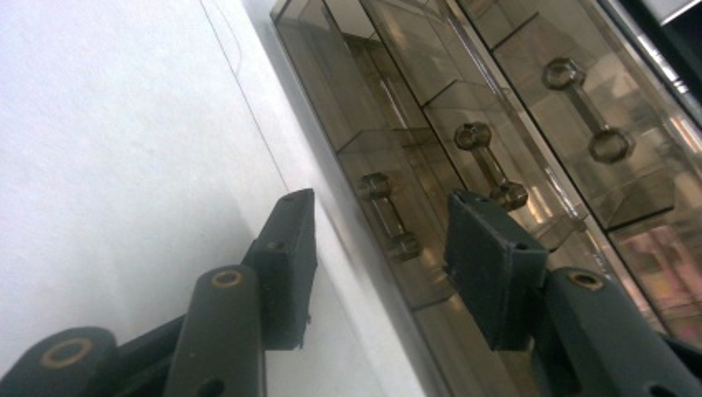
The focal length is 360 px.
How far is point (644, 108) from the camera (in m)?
0.101
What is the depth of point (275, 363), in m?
0.104
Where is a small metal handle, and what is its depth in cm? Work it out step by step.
Position in the image: (613, 144)
Edge pixels: (551, 64), (621, 160)
Size in pixels = sqrt((621 - 551)^2 + (160 - 64)^2) = 119 px
True size ≈ 3.5 cm
Distance = focal length * true size / size in pixels = 360 * 3.5 / 119 = 10.6 cm
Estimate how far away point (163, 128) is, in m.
0.115
